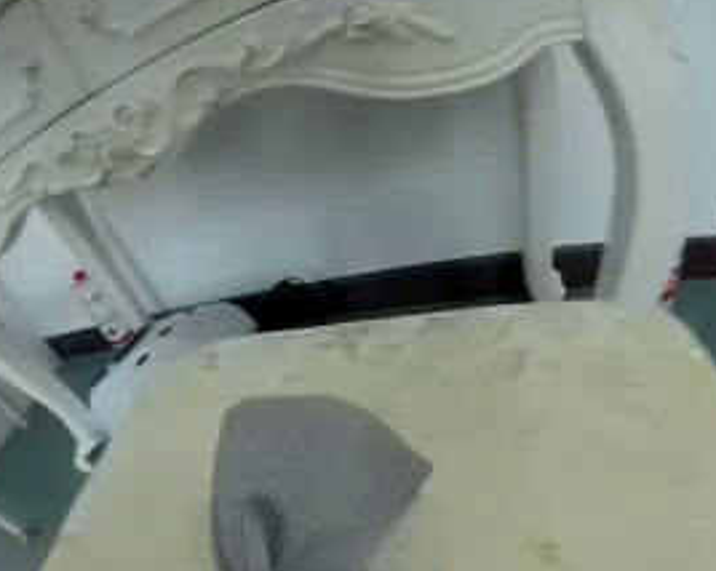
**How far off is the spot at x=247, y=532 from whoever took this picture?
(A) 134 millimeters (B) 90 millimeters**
B

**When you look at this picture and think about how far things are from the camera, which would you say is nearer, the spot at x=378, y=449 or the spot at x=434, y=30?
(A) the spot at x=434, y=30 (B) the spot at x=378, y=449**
B

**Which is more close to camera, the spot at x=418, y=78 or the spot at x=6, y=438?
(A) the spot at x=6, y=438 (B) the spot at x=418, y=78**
B

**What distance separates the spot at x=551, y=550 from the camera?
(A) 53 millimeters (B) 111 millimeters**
B

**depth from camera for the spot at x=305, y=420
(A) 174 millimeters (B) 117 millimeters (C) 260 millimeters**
B

